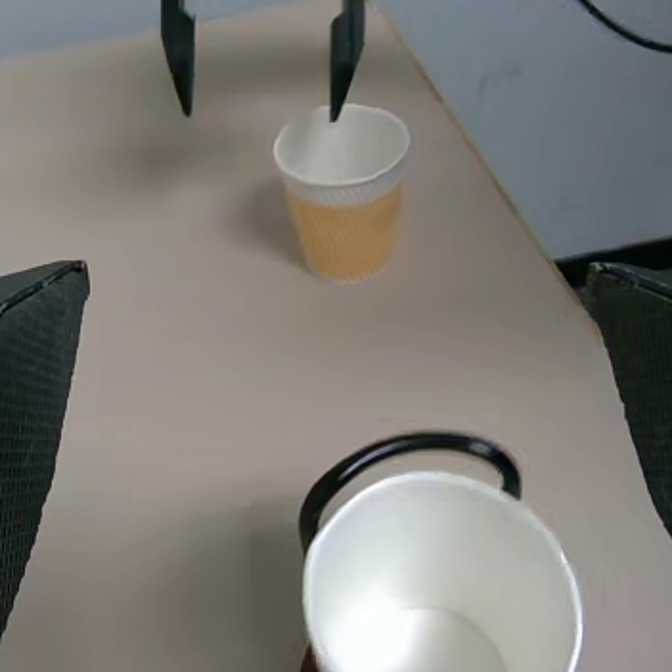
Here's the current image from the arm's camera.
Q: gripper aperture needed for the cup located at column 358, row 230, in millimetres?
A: 61 mm
